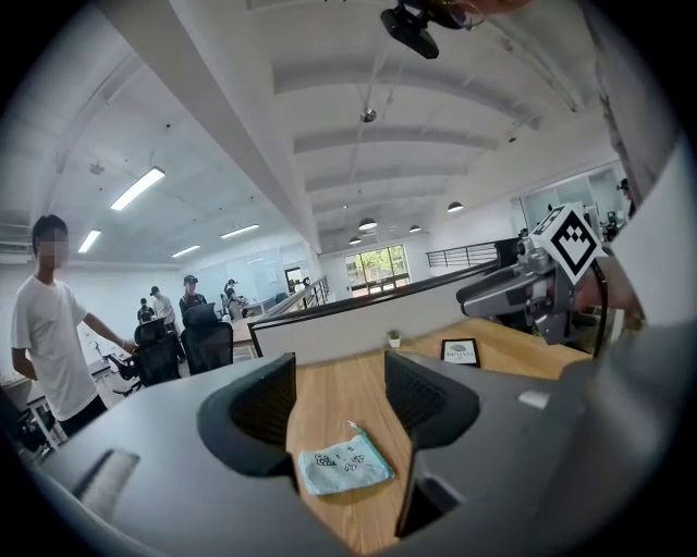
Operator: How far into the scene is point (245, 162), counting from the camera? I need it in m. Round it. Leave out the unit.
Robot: 1.00
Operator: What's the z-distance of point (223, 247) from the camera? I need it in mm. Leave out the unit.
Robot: 4957
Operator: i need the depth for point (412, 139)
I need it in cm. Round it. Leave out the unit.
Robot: 291
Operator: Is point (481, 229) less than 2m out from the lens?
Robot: Nope
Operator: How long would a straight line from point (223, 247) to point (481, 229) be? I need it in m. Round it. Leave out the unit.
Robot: 9.20
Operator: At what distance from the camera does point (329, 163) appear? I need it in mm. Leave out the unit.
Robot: 3555
